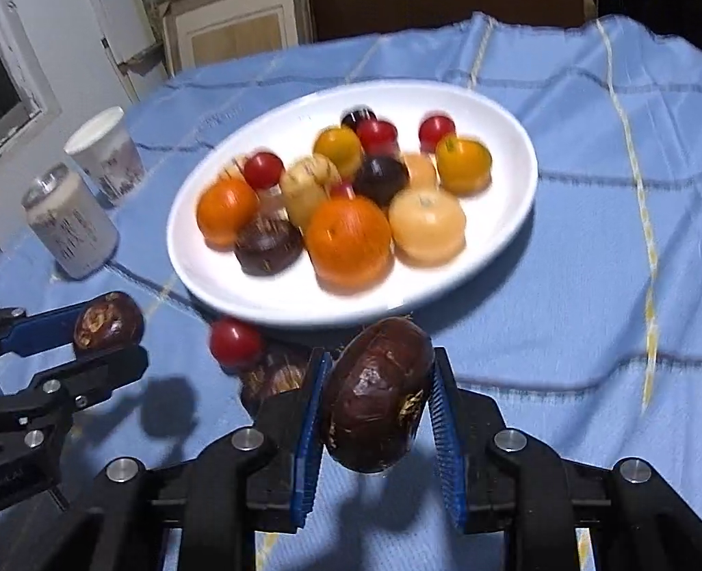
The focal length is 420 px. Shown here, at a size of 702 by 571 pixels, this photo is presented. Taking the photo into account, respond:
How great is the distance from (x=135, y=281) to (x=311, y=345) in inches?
6.72

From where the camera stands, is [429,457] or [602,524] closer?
[602,524]

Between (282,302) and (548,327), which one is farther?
(282,302)

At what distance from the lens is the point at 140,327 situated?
0.17 meters

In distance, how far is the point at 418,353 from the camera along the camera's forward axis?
11.8 cm

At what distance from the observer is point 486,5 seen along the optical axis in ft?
3.17

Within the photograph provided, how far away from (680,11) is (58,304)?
4.573 ft

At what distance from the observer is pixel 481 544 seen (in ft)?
0.48

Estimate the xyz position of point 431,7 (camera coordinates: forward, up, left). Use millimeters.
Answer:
(1028, 816, -226)

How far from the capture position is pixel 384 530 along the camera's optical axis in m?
0.16

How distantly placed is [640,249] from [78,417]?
0.38 meters

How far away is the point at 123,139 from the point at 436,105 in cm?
30.4

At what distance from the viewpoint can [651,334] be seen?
15.6 cm

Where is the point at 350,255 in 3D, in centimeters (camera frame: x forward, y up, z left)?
(21.5, 1.5, 0.0)

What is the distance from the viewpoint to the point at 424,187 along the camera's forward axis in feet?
0.77

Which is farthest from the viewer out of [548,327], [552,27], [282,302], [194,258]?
[552,27]

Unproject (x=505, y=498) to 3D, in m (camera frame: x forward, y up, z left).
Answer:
(0.067, -0.040, -0.028)

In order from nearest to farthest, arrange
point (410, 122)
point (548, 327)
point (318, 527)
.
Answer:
1. point (318, 527)
2. point (548, 327)
3. point (410, 122)

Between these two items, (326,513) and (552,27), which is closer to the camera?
(326,513)

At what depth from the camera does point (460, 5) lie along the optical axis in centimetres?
99.2

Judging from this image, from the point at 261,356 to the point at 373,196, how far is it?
0.347ft

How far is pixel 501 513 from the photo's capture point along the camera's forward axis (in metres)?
0.07

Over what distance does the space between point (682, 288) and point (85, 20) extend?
1692mm
